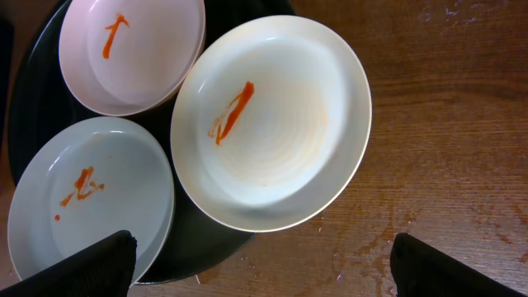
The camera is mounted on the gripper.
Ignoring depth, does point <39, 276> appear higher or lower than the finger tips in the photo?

lower

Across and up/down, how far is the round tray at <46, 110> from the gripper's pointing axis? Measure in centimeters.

left 27.2; down 2.4

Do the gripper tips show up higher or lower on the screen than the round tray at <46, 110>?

lower

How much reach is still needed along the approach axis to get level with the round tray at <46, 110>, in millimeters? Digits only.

248

